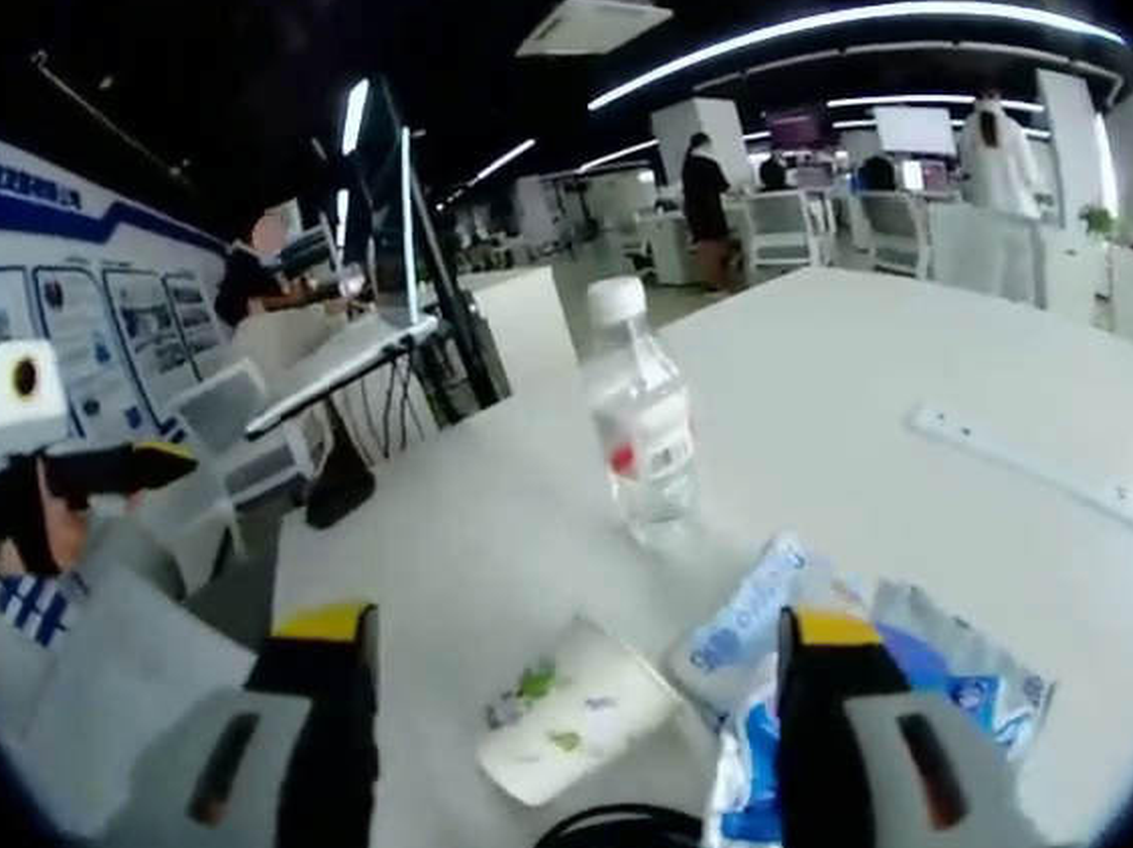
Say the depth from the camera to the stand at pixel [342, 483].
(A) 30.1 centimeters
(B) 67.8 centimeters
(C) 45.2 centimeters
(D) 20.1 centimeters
C
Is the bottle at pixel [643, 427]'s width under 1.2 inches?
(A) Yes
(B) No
B
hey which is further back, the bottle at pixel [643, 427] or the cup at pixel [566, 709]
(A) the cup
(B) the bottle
B
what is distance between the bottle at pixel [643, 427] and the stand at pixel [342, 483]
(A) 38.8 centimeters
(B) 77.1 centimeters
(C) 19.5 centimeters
A
